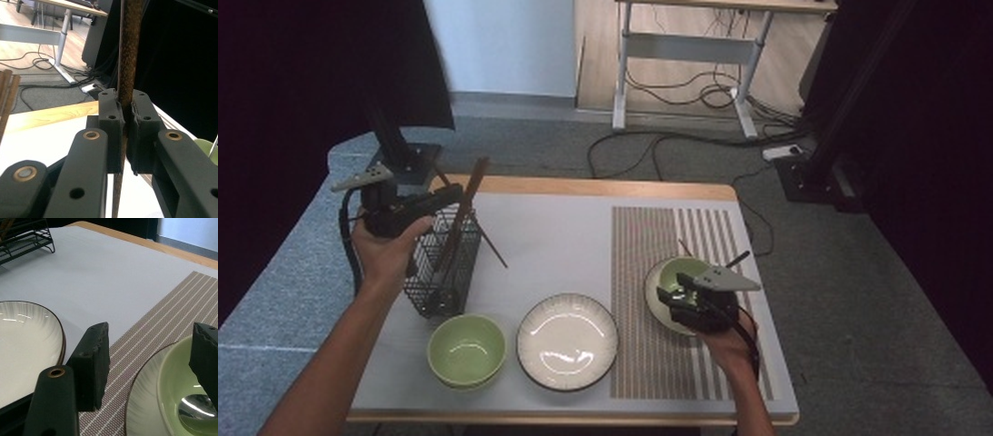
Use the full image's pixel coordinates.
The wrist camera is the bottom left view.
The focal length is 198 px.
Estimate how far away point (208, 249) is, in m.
1.719
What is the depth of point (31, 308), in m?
0.264
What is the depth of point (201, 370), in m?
0.089
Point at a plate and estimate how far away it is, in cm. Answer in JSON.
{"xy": [141, 400], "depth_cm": 18.5}
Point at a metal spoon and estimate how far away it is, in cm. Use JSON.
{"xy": [199, 406], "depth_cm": 17.6}
